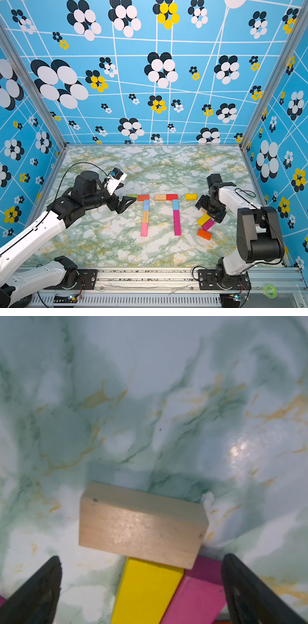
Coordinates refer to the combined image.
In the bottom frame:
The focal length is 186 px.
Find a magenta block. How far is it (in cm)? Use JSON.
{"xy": [195, 599], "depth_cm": 10.3}
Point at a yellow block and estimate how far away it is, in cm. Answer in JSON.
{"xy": [148, 591], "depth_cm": 10.5}
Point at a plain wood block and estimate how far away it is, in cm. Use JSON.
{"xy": [143, 525], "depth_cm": 8.8}
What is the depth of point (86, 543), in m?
0.093
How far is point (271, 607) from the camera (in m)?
0.064
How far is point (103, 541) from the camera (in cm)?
9.2
